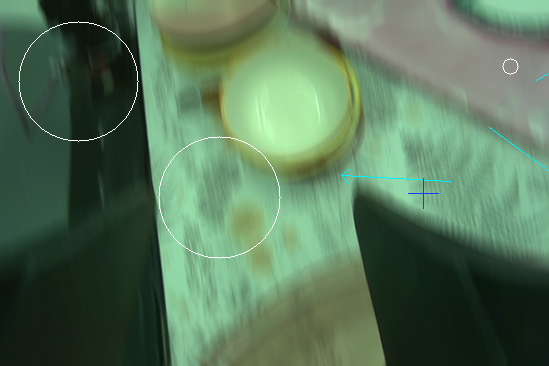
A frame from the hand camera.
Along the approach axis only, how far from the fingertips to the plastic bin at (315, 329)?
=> roughly 5 mm
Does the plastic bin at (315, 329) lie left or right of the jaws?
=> right
